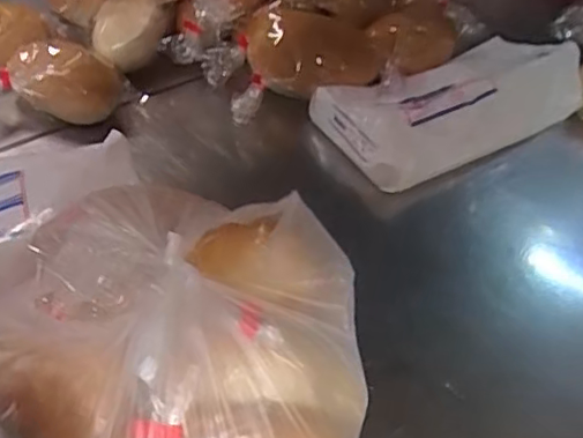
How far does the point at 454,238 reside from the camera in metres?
0.710

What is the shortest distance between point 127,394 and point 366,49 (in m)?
0.561

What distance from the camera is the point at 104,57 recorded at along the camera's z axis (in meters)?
0.791

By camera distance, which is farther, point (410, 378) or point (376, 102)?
point (376, 102)

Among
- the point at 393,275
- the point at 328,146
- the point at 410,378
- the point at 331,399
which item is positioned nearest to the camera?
the point at 331,399

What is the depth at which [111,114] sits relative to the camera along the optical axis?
0.731m

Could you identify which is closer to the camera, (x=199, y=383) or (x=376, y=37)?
(x=199, y=383)

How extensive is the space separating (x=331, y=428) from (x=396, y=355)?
0.777 feet

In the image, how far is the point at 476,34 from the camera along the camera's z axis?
94.6 centimetres

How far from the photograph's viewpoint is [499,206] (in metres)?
0.735

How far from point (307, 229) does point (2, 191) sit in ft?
1.044

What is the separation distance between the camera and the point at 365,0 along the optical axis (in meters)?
0.926

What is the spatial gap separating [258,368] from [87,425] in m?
0.089

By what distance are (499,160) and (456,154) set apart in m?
0.084

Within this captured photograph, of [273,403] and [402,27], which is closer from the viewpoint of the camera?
[273,403]

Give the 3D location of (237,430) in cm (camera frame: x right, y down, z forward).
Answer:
(-2.7, 10.4, 33.4)

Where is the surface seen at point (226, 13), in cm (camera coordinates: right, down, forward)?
(-7.4, -22.9, 80.1)

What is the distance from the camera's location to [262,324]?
36.3 cm

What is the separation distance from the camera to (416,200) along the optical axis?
0.738 metres

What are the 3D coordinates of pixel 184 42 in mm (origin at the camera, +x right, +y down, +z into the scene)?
(-127, -205, 828)

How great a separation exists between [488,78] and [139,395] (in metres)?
0.589

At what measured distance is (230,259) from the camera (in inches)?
14.89

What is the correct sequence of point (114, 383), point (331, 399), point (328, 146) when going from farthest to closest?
point (328, 146)
point (331, 399)
point (114, 383)
